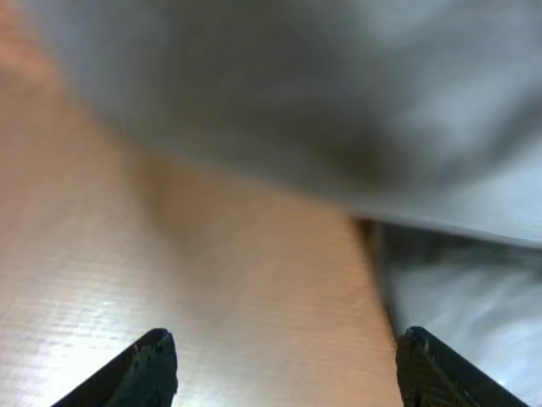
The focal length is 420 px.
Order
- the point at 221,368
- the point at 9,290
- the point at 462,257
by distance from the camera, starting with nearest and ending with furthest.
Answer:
the point at 9,290
the point at 221,368
the point at 462,257

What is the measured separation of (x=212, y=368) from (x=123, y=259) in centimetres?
7.5

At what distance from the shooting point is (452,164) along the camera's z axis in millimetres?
248

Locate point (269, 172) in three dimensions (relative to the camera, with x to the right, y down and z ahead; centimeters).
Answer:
(-0.1, -1.7, 23.2)

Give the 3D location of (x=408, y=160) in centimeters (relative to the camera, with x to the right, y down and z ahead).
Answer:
(8.1, -2.5, 24.3)

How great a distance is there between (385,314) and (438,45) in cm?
16.4

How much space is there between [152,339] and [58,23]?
0.596 feet

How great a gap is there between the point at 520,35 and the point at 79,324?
305 mm

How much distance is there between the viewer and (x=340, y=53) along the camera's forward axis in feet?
0.75

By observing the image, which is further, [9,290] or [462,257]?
[462,257]

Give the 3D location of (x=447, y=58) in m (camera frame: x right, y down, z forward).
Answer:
(0.105, -0.086, 0.244)

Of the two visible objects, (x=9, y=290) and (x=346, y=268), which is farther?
(x=346, y=268)

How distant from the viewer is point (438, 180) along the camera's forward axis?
0.25 metres

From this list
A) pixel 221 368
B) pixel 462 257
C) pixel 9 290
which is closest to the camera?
pixel 9 290

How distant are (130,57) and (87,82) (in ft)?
0.08

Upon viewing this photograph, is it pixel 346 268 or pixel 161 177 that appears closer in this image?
pixel 161 177

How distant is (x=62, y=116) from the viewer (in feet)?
0.68

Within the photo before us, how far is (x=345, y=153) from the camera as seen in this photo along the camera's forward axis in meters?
0.24

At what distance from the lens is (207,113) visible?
0.728 ft

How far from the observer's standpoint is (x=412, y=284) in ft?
0.83

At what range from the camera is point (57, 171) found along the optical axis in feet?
0.68

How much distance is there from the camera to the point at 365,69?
0.23 meters

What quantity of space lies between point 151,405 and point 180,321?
141mm
